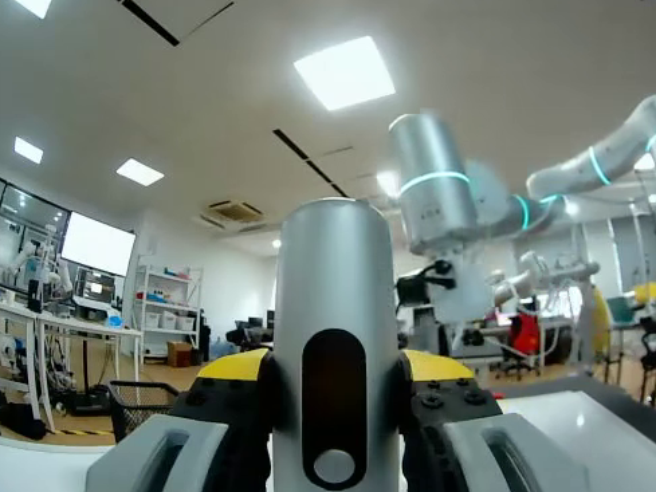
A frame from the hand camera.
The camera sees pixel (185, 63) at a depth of 1.64 m.
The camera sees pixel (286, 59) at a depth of 1.72 m.
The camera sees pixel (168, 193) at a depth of 3.72 m.
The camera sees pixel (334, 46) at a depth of 1.53 m.
